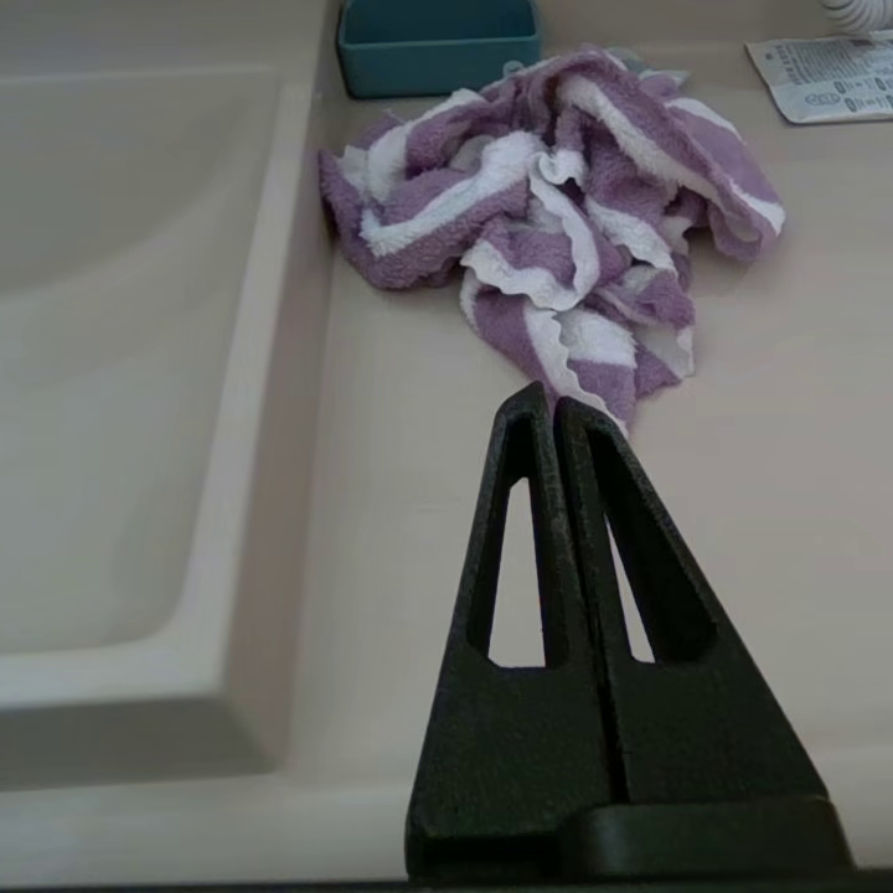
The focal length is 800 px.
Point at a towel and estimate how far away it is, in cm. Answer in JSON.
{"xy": [532, 194], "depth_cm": 34.3}
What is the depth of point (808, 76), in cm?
46.0
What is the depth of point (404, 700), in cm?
26.6
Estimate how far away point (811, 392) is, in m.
0.336
